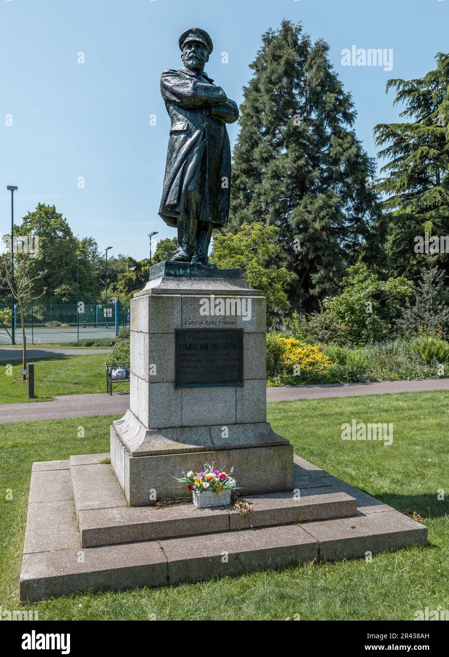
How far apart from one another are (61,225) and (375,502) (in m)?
61.6

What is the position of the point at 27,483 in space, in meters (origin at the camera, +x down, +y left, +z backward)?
(2.09, 2.67, -6.96)

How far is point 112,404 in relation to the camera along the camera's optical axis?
12.7 m

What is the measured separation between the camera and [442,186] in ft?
85.9

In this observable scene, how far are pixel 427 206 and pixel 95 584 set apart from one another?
26637 millimetres

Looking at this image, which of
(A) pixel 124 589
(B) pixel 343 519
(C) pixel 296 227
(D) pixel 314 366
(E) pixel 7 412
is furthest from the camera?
(C) pixel 296 227

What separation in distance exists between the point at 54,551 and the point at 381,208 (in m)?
26.6

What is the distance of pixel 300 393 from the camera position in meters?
14.4

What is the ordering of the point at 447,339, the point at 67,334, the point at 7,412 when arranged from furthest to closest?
the point at 67,334 > the point at 447,339 > the point at 7,412

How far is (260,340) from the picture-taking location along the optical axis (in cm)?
570

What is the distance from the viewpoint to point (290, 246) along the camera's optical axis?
91.4 ft

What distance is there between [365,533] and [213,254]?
15859 millimetres

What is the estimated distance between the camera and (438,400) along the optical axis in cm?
1298

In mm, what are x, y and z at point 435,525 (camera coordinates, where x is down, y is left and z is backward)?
(2088, -2243, -5454)

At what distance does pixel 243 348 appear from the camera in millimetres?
5632

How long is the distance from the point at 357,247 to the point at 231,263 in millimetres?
11443

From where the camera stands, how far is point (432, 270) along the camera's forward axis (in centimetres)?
2263

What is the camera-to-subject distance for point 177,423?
213 inches

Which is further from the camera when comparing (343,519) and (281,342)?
(281,342)

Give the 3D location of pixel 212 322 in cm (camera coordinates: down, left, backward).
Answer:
(-7, 13, -552)

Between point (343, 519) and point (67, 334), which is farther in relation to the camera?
point (67, 334)

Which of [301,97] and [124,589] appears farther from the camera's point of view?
[301,97]
